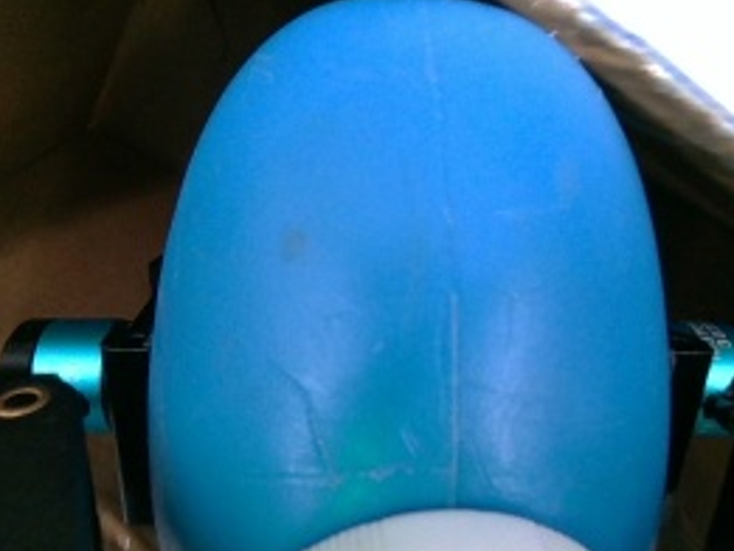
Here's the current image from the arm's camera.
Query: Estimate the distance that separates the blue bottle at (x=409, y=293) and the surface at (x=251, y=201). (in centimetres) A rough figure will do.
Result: 2 centimeters
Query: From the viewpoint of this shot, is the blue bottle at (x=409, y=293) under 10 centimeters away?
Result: yes
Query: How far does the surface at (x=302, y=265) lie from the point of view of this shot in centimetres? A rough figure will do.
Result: 6 centimeters
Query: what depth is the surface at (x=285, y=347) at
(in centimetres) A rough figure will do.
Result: 6 centimeters
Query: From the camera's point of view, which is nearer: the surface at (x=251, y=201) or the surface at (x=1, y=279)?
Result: the surface at (x=251, y=201)
